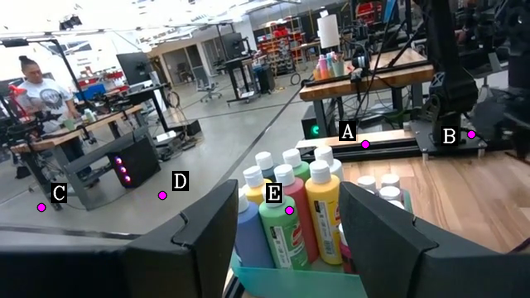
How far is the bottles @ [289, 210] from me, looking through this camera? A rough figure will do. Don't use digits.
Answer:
thirty-four centimetres
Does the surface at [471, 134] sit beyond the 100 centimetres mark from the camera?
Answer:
no
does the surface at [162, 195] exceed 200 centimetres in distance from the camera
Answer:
yes
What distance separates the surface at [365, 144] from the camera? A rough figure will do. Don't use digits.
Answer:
seventy-three centimetres
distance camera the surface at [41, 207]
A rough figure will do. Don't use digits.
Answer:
three hundred twenty centimetres
